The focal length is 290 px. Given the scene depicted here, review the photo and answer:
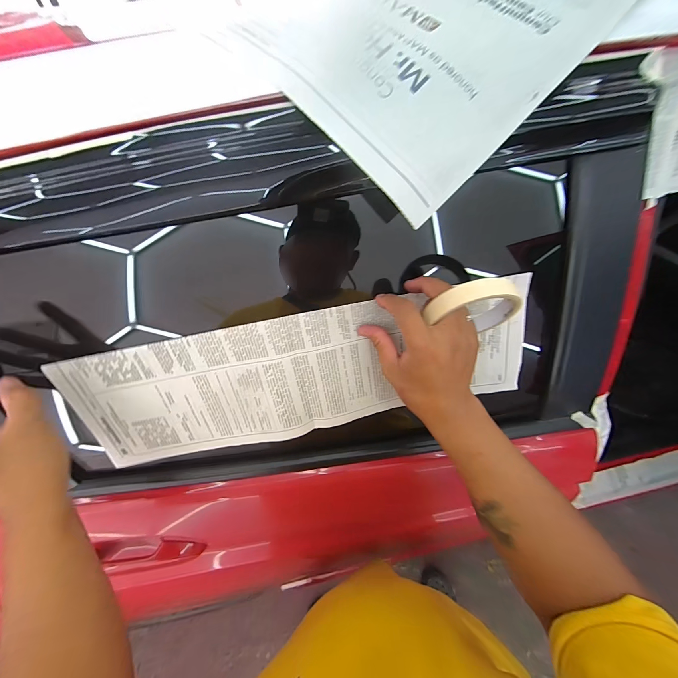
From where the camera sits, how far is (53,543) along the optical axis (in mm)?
283

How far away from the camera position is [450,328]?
28.4 centimetres

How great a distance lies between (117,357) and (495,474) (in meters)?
0.414

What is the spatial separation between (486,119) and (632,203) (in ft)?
0.692

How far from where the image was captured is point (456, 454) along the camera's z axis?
0.305 m

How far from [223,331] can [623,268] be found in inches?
18.34

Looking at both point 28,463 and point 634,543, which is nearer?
point 28,463

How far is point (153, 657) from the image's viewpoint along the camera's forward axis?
1.093 m

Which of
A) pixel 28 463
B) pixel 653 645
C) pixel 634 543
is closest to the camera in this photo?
pixel 653 645

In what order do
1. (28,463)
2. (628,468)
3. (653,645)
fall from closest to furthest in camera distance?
(653,645), (28,463), (628,468)

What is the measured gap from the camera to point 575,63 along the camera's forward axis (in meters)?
0.242

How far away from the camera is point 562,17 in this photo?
25.2 centimetres

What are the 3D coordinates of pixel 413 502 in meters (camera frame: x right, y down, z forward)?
(0.244, 0.531, 0.959)

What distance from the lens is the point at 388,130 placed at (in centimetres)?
24.1

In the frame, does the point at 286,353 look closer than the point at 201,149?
No

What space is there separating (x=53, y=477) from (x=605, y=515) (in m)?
1.880

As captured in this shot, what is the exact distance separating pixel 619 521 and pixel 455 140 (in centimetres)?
178.5

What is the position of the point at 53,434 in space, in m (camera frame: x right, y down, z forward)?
(-0.281, 0.094, 0.290)

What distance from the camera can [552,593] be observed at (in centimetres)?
27.3

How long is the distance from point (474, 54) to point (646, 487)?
4.770ft

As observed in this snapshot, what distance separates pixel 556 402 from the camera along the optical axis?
45.3 cm

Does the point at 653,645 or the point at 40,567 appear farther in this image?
the point at 40,567

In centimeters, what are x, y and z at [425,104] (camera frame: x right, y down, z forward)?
(7.1, -19.2, 24.1)
